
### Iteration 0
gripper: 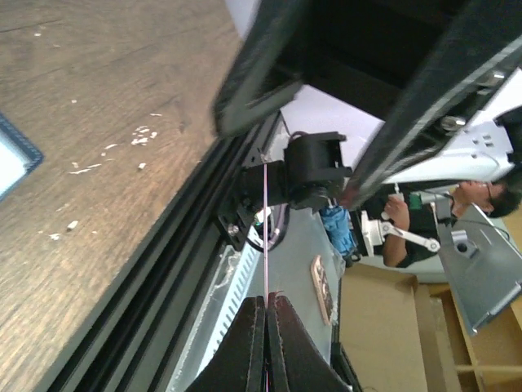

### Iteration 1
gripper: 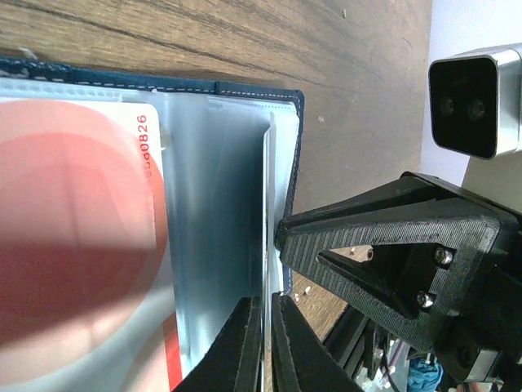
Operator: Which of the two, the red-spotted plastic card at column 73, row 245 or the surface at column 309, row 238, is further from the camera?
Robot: surface at column 309, row 238
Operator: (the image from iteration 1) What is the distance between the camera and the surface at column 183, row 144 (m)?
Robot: 0.093
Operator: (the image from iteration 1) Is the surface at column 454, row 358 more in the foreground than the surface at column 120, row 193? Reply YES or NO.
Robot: NO
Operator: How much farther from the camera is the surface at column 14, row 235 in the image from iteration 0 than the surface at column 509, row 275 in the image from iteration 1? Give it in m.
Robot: 0.072
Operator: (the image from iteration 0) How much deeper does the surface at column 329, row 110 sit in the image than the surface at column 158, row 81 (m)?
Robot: 0.350
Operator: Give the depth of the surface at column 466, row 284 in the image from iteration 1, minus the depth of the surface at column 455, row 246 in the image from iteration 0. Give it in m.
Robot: -0.769
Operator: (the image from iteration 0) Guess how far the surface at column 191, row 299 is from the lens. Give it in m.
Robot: 0.331
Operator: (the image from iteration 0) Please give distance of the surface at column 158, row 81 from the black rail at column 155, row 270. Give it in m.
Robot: 0.201
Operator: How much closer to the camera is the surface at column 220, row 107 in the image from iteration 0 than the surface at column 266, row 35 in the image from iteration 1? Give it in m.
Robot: 0.035
